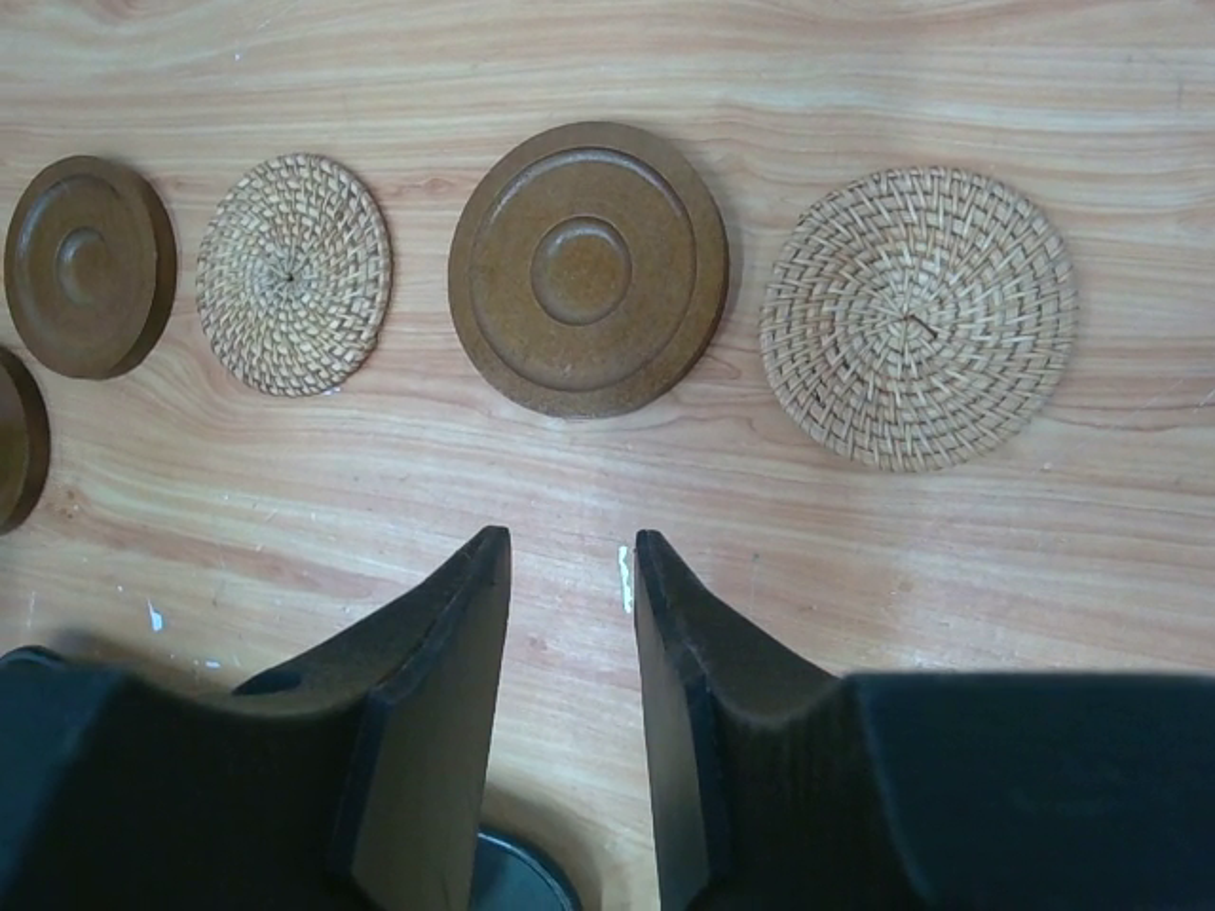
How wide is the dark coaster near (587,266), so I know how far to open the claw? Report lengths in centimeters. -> 10.9 cm.
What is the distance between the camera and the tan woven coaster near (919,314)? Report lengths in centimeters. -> 24.4 cm.
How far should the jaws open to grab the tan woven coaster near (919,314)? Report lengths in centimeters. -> 9.7 cm.
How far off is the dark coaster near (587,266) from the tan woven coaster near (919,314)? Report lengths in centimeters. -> 11.8 cm.
